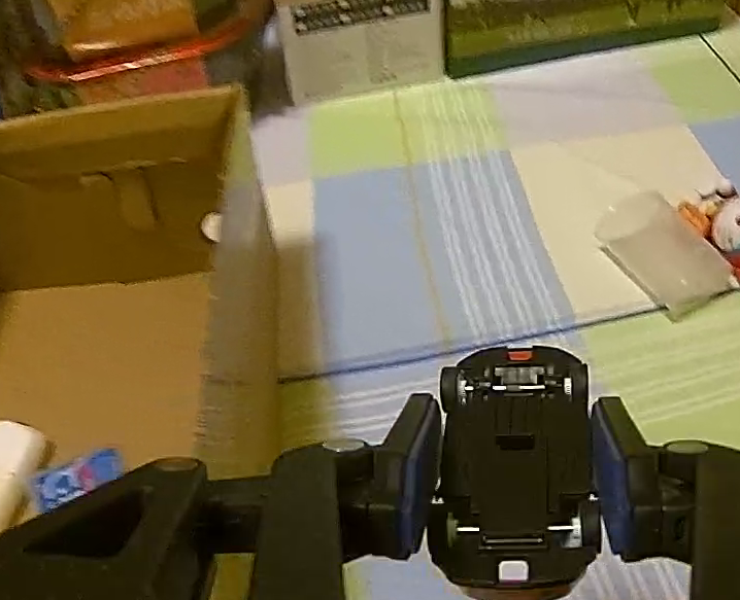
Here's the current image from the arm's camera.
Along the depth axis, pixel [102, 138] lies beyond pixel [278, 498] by 31.8 cm.
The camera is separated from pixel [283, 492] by 9.5 cm.
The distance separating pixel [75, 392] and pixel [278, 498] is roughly 37.7 cm.
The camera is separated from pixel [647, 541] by 10.0 cm.
